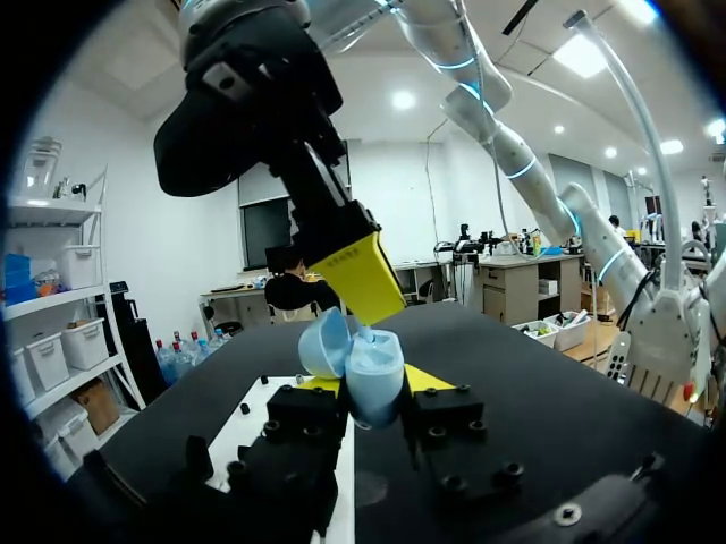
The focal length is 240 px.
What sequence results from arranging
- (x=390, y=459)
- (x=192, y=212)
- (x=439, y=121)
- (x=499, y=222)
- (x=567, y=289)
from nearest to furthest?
(x=390, y=459) < (x=567, y=289) < (x=192, y=212) < (x=439, y=121) < (x=499, y=222)

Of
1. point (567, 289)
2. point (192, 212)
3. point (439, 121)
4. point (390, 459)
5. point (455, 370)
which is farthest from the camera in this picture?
point (439, 121)

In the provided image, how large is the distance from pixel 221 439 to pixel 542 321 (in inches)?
77.88

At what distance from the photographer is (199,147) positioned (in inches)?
2.99

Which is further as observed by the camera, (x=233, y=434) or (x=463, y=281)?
(x=463, y=281)

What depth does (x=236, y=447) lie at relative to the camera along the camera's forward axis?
171 millimetres

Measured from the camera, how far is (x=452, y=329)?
49.2 cm

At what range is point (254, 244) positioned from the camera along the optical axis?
300.2 cm

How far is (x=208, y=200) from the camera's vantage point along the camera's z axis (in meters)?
2.434

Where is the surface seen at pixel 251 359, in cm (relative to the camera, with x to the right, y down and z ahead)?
(-25.2, 17.1, 42.4)

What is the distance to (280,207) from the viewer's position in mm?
3001

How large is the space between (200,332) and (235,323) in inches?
19.19

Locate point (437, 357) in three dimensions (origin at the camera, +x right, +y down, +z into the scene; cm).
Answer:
(10.6, 13.5, 37.3)

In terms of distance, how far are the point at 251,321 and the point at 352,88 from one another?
2.942 metres

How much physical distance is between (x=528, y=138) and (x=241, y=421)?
12.875 feet

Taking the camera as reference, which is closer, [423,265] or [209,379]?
[209,379]

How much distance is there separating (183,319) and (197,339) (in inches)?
24.18

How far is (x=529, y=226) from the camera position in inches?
108.08

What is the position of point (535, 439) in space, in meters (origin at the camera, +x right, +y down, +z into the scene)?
(0.153, 0.154, 0.146)

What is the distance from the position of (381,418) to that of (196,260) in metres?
2.923

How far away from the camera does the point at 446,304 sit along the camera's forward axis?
701 millimetres

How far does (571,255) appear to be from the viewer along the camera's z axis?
1.535m
